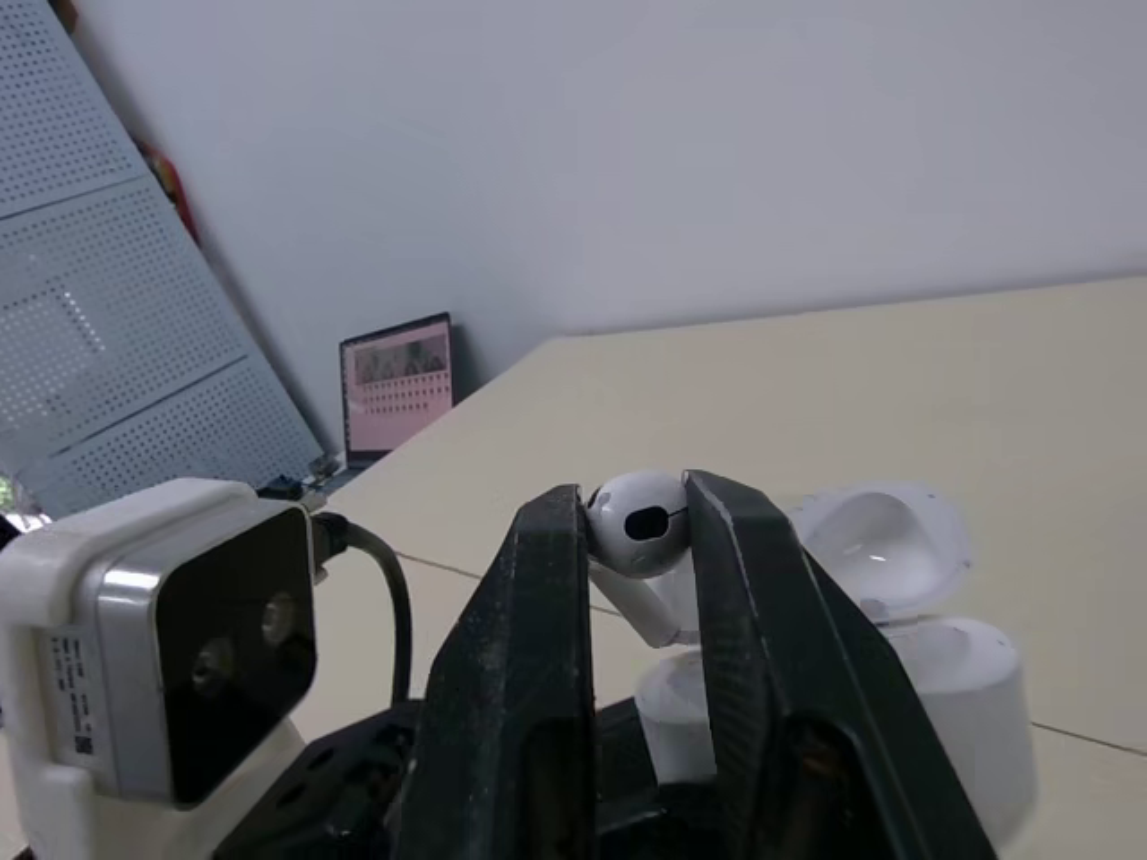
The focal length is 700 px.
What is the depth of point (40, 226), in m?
1.050
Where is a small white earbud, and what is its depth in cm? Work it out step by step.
Position in the image: (638, 518)
Edges: (633, 474), (643, 577)
Span in pixels = sqrt((643 - 633)**2 + (577 - 474)**2) = 103 px
Real span ~ 1.4 cm
Depth = focal length * real span / span in pixels = 700 * 1.4 / 103 = 9.5 cm
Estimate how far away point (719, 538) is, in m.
0.081
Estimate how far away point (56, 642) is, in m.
0.106
